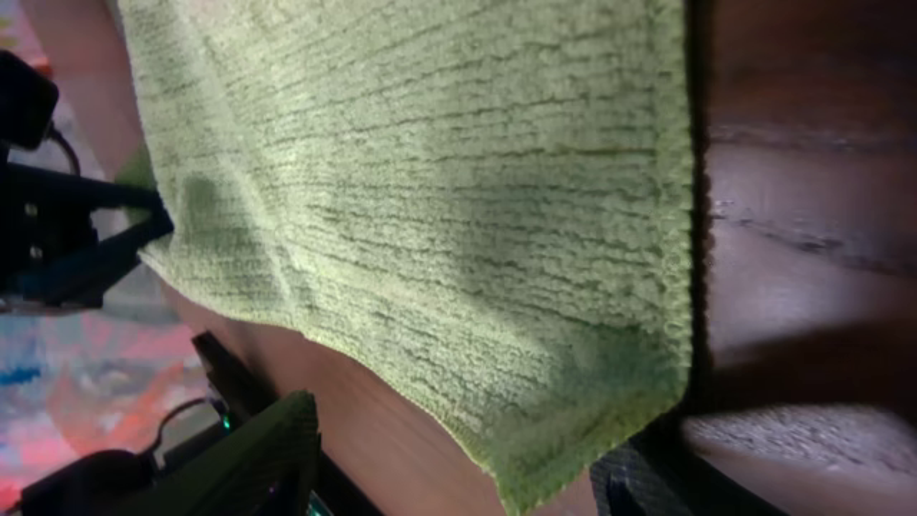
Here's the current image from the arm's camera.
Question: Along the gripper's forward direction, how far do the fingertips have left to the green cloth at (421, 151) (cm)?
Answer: Still 3.4 centimeters.

